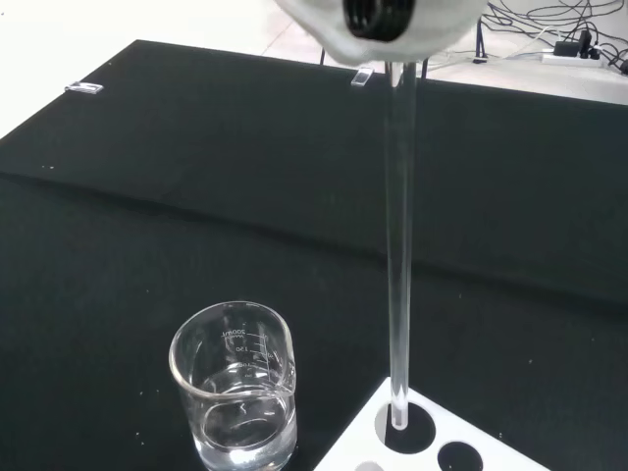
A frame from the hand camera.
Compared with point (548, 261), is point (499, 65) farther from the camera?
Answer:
Yes
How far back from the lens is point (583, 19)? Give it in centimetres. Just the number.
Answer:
279
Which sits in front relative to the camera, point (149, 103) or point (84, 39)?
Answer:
point (149, 103)
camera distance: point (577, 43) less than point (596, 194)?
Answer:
No
